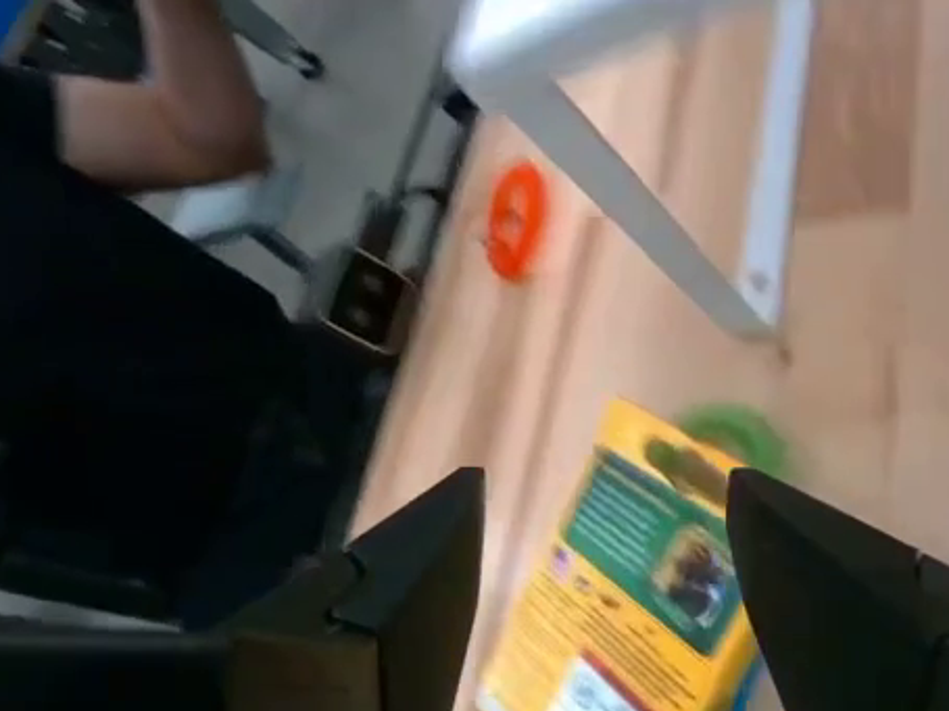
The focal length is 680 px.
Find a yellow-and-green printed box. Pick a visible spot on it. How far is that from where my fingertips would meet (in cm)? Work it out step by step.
Where the fingertips would meet: pixel (608, 493), depth ≈ 10.9 cm
Yellow-and-green printed box: pixel (630, 595), depth ≈ 19.2 cm
Ahead = object depth - fingertip depth = 19.2 - 10.9 = 8.3 cm
Right of the fingertips ≈ 1.5 cm
Down from the fingertips ≈ 4.3 cm
Distance = √(ahead² + right² + down²) = √(8.3² + 1.5² + 4.3²) = 9.5 cm
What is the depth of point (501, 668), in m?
0.215
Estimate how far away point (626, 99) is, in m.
0.317
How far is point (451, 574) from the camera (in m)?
0.084
